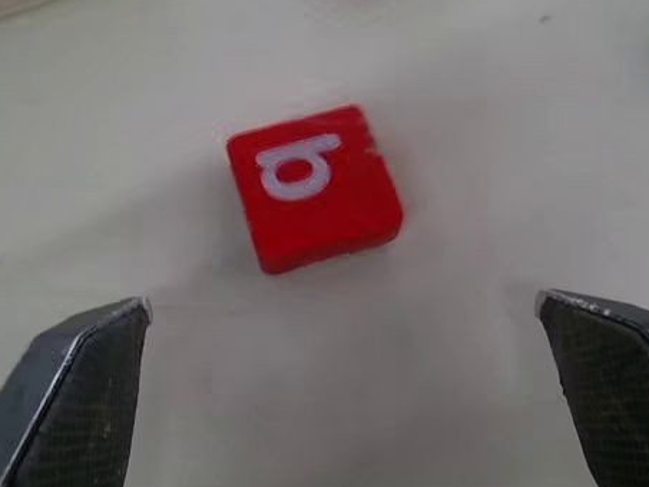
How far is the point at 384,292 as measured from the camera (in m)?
0.116

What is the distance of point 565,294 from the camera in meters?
0.097

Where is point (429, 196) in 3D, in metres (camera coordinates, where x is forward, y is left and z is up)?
(0.126, -0.023, 0.010)

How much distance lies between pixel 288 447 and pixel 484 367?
0.132 ft

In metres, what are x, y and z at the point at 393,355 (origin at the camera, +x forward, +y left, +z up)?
(0.111, -0.013, -0.022)

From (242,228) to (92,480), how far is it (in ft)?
0.206

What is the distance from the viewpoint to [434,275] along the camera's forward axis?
0.388 ft

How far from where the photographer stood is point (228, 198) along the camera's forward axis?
12.3 cm

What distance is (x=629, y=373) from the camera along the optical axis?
0.076 m

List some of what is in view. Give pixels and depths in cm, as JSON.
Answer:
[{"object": "red letter block", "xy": [315, 188], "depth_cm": 11.7}]

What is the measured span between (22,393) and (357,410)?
6.0 cm

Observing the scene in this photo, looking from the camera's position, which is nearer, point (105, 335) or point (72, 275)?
point (105, 335)

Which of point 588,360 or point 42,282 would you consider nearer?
point 588,360

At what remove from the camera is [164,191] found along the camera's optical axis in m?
0.123

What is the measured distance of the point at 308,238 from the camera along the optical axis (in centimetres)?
11.3

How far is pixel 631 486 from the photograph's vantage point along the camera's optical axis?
2.95 inches

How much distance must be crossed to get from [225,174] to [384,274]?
41mm
